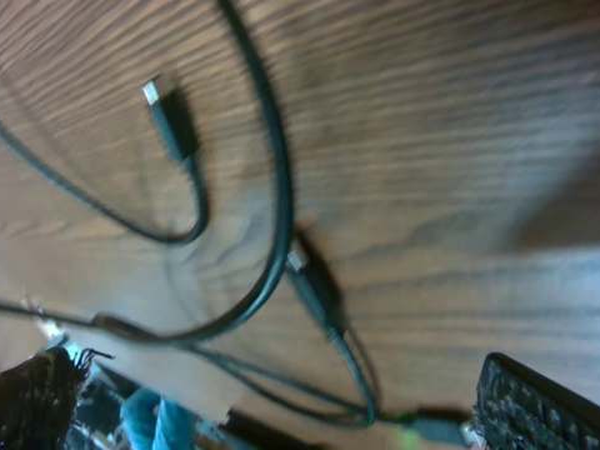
Query: what is distance of pixel column 196, row 288 to the camera
Result: Seen from the camera, pixel column 196, row 288 lies at a depth of 221 millimeters.
Query: Seen from the camera, which is farther off, pixel column 353, row 159 or pixel column 375, row 366?
Result: Of the pair pixel column 353, row 159 and pixel column 375, row 366, the one farther out is pixel column 375, row 366.
Query: Pixel column 109, row 113: less than 280 millimeters from camera?
Result: Yes
Query: What is the distance between the camera and pixel column 503, row 196?
Result: In camera coordinates, pixel column 503, row 196 has a depth of 100 millimeters.
Query: Between pixel column 375, row 366 and pixel column 196, row 288, what's the distance?
Result: distance from pixel column 375, row 366 to pixel column 196, row 288 is roughly 104 millimeters
Query: What's the distance from my viewpoint to pixel column 350, row 118?
Result: Pixel column 350, row 118 lies at roughly 108 millimeters from the camera.
Query: Give me the range from the camera to pixel column 508, row 308.
Result: Pixel column 508, row 308 appears at a camera distance of 119 millimeters.
Query: Kindly provide the distance between pixel column 350, row 118 and pixel column 353, row 159.
Result: The direct distance between pixel column 350, row 118 and pixel column 353, row 159 works out to 13 millimeters.
